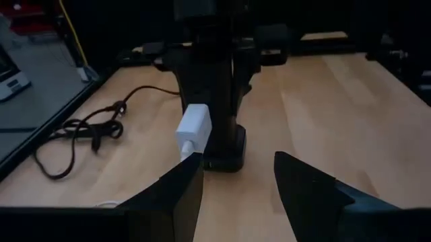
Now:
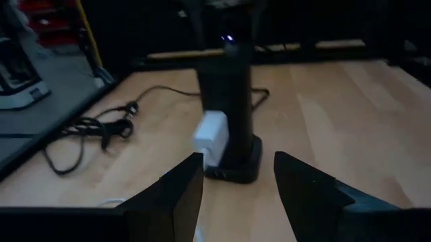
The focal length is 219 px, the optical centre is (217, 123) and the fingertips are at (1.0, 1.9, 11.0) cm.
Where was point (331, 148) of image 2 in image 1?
[312, 143]
